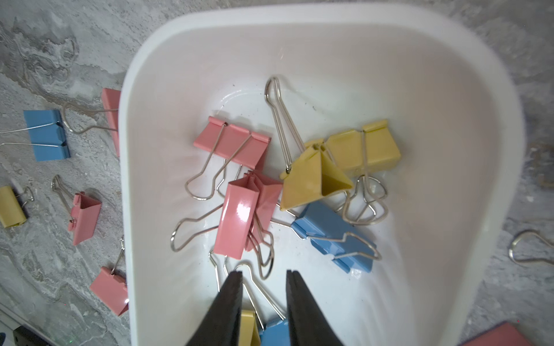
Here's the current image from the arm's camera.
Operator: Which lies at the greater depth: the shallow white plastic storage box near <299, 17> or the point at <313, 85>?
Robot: the point at <313, 85>
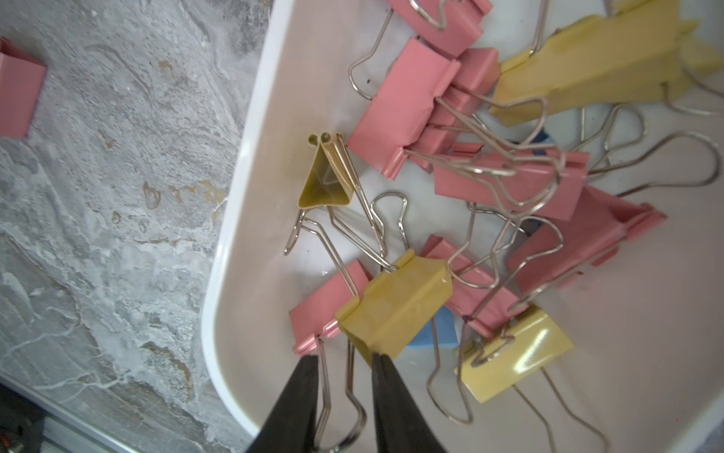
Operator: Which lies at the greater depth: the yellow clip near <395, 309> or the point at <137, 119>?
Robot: the point at <137, 119>
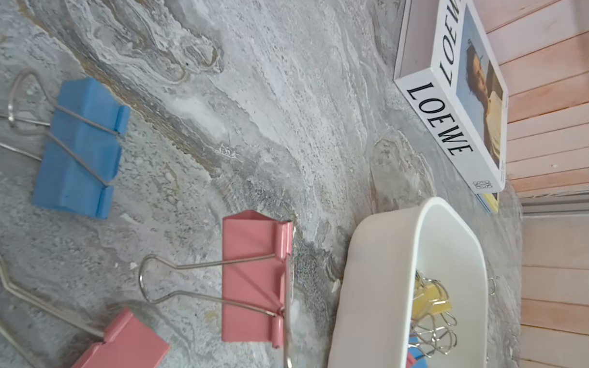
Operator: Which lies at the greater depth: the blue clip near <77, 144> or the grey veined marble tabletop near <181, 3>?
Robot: the grey veined marble tabletop
